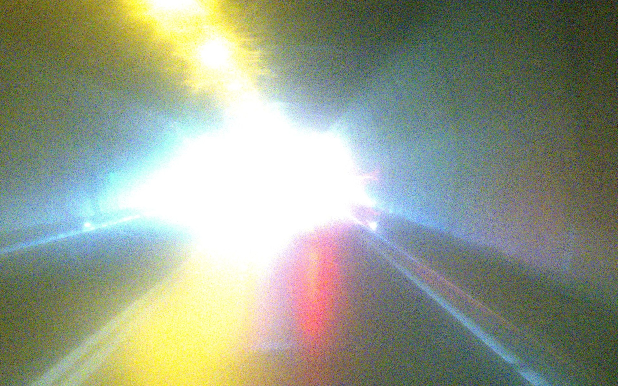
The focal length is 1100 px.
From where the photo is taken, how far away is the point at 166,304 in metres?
12.9

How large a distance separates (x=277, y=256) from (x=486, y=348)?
15.6 metres

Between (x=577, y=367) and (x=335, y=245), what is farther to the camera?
(x=335, y=245)

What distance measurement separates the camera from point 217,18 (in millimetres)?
24695

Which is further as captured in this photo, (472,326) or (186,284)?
(186,284)

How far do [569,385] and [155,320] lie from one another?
5006 millimetres

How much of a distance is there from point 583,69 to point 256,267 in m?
13.2

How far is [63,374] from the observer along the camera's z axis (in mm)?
8329

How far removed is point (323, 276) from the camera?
25.5 m

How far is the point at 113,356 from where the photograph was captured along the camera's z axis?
9.14m

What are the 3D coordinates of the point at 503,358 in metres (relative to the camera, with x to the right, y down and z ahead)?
(1.61, 1.38, 9.06)

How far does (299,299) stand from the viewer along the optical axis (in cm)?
2523

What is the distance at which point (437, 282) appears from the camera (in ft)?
48.3

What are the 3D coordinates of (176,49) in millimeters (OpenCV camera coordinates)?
(-3807, -4052, 32134)

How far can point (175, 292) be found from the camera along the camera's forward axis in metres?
14.4

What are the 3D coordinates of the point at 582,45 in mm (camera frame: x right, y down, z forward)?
(3374, -1751, 13531)

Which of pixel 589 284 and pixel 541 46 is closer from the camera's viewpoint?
pixel 589 284

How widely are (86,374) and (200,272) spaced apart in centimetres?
872

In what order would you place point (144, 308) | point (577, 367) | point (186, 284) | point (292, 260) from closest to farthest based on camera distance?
point (577, 367) → point (144, 308) → point (186, 284) → point (292, 260)

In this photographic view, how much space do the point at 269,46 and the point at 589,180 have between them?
19.3 metres

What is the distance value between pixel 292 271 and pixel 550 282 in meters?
12.4

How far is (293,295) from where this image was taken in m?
25.5

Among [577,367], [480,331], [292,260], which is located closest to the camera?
[577,367]
